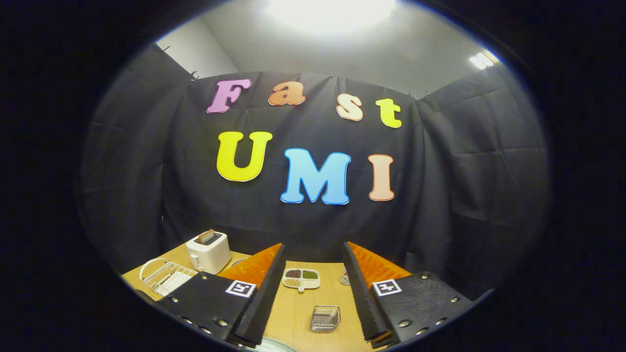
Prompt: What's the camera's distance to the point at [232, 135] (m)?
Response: ~0.751 m

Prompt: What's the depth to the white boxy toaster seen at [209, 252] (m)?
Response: ~0.434 m

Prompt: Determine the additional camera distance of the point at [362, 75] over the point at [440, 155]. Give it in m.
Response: ~0.157 m

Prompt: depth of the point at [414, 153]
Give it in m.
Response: ~0.876 m

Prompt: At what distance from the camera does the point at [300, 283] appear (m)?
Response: ~0.514 m

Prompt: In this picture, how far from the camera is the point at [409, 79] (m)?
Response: ~0.911 m

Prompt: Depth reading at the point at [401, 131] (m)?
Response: ~0.898 m

